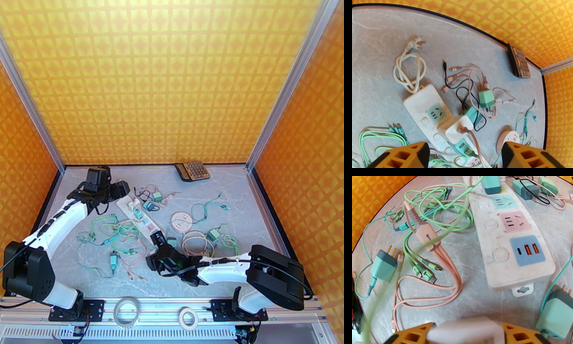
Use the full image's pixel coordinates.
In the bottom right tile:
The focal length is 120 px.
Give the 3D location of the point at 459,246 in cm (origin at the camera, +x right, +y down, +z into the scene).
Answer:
(-0.9, -2.8, 16.3)

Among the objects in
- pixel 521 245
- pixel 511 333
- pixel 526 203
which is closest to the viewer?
pixel 511 333

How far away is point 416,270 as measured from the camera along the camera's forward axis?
16.0 cm

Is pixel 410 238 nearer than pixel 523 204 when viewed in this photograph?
No

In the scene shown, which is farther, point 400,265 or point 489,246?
point 400,265

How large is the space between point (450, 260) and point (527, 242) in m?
0.081

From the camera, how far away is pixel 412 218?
7.9cm

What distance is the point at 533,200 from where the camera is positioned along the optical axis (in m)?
0.171

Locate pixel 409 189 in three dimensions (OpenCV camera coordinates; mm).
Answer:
(-216, -294, 326)

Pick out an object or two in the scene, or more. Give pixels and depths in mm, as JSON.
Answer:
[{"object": "teal plug", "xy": [491, 182], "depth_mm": 132}, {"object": "pale block", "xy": [465, 329], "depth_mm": 62}]

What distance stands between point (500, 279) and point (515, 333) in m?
0.051

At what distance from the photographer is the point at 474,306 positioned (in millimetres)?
128

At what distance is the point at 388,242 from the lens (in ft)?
0.717

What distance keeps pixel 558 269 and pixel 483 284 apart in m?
0.107

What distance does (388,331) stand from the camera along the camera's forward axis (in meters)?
0.136

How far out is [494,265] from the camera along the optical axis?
0.357ft

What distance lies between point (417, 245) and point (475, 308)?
139mm

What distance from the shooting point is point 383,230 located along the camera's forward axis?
9.90 inches
